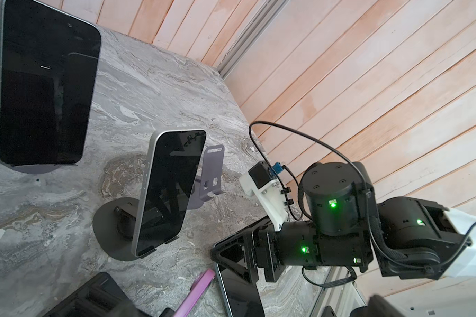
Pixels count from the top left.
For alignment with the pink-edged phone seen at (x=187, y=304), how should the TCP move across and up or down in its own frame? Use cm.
4.4 to the left / 5.9 down
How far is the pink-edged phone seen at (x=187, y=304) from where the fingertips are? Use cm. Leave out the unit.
8.6
